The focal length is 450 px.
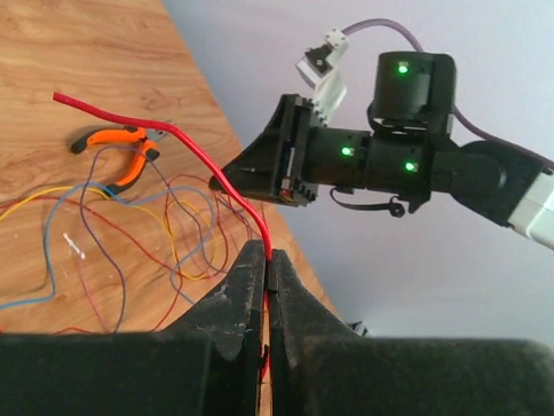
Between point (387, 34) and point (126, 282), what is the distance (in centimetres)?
52.6

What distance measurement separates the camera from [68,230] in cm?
36.7

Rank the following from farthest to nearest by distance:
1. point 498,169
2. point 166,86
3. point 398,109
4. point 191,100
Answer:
point 191,100, point 166,86, point 398,109, point 498,169

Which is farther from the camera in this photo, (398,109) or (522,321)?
(522,321)

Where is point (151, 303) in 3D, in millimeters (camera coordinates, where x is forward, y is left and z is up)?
(408, 115, -87)

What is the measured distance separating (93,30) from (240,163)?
257 mm

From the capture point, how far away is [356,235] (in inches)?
29.73

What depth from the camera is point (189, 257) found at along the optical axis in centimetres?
48.0

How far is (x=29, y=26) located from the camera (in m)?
0.433

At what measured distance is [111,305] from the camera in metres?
0.370

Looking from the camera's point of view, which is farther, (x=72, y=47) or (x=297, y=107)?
(x=72, y=47)

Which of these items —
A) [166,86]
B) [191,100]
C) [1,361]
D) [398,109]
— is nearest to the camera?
[1,361]

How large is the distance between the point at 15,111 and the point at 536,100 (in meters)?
0.634

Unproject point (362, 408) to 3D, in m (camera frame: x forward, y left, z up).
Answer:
(0.032, -0.006, -0.014)

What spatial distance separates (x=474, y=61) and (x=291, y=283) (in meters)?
0.634

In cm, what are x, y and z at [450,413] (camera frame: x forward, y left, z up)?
(3.2, -1.2, -1.4)

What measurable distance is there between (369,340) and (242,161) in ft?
1.367

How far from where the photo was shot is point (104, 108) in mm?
474

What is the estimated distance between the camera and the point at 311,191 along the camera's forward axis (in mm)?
460

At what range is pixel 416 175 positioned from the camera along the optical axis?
390 mm

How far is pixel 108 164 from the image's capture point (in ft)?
1.449

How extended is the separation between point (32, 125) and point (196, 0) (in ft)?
1.557

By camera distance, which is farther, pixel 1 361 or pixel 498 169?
pixel 498 169
